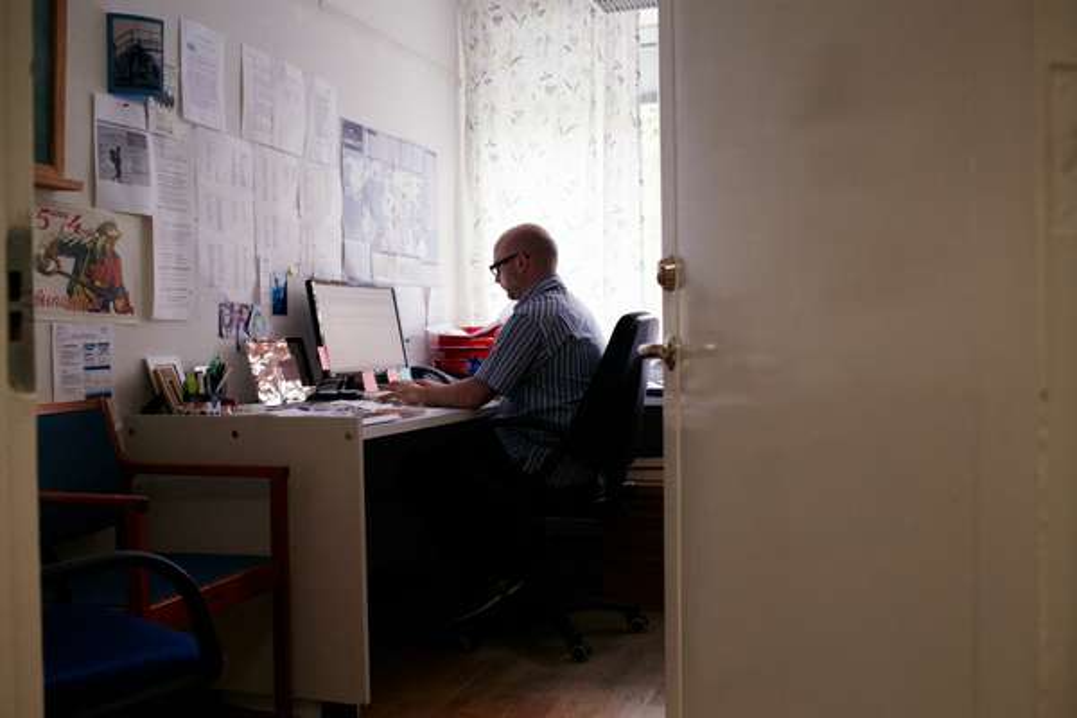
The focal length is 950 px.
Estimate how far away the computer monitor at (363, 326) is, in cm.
301.2
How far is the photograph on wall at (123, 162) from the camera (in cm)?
219.7
